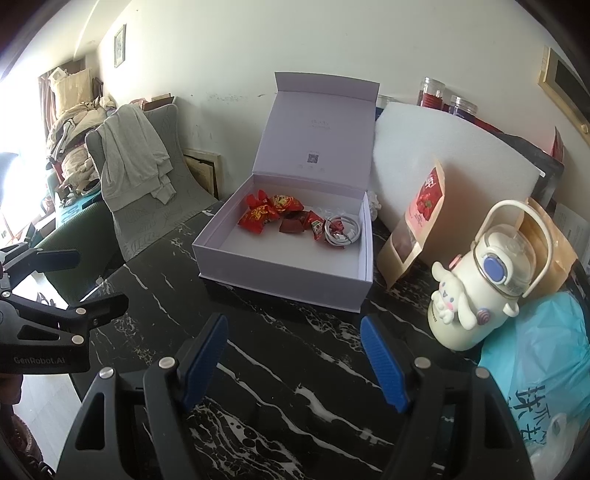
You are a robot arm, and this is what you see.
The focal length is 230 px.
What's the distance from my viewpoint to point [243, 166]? The distance between the lens and point [243, 166] is 33.8 inches.
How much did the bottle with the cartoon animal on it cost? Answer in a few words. Can't tell from the photo.
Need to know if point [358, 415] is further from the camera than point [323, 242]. no
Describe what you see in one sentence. Black robot grippers with blue pads reach over a dark marbled table holding an open pale box with red-wrapped items and a coiled white cable, beside a paper pouch, a white bottle with a cartoon figure and a light blue bag, with a draped chair behind.
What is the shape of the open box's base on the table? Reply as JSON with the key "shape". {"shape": "rectangular"}
